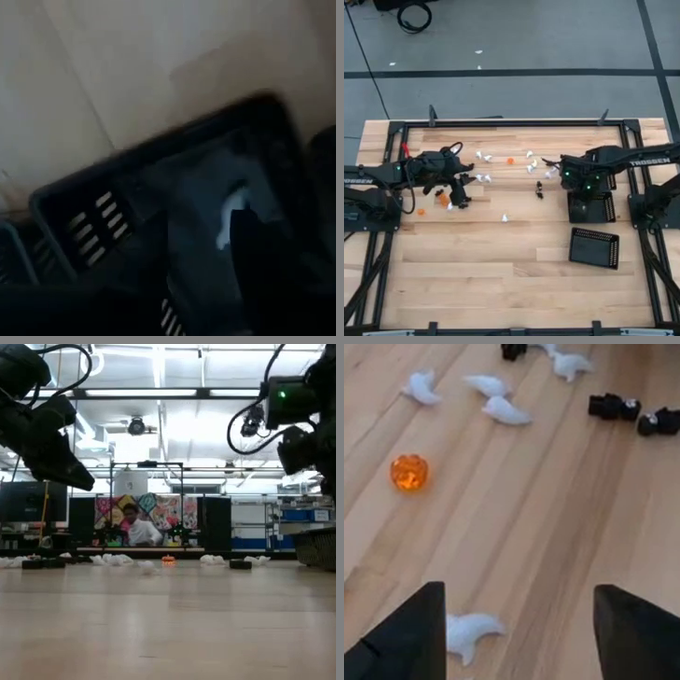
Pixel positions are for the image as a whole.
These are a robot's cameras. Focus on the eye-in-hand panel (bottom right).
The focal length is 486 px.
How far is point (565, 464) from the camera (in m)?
0.31
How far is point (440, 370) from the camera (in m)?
0.36
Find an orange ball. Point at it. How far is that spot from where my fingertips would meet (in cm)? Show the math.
Where the fingertips would meet: at (541, 610), depth ≈ 11.0 cm
Orange ball: at (407, 473), depth ≈ 28.8 cm
Forward = object depth - fingertip depth = 28.8 - 11.0 = 17.8 cm
Right of the fingertips ≈ -6.3 cm
Down from the fingertips ≈ -5.1 cm
Distance = sqrt(forward^2 + right^2 + down^2) = sqrt(17.8^2 + (-6.3)^2 + (-5.1)^2) = 19.6 cm
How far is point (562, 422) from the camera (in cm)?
32.8
